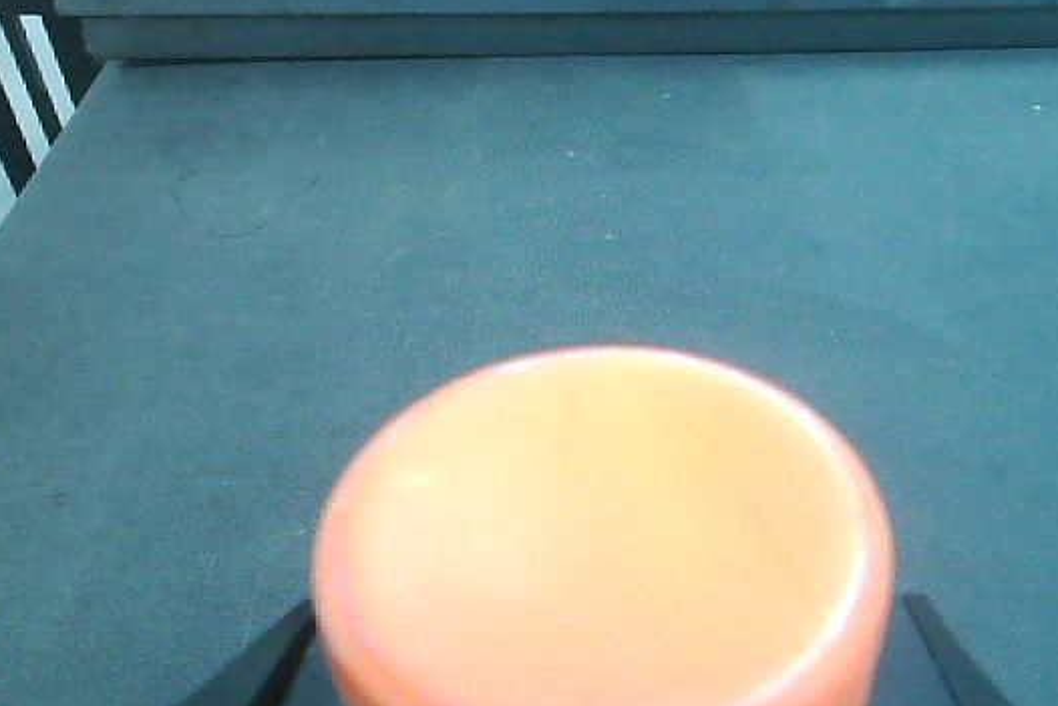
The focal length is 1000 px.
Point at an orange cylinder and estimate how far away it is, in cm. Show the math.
Location: (602, 544)
Opposite edges: (318, 625), (886, 625)
Apparent size = 886 − 318 = 568 px
Physical size ≈ 4.5 cm
Depth = focal length × physical size / apparent size = 1000 × 4.5 / 568 = 7.9 cm
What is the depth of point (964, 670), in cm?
9.7
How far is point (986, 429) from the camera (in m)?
0.555
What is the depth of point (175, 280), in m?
0.645
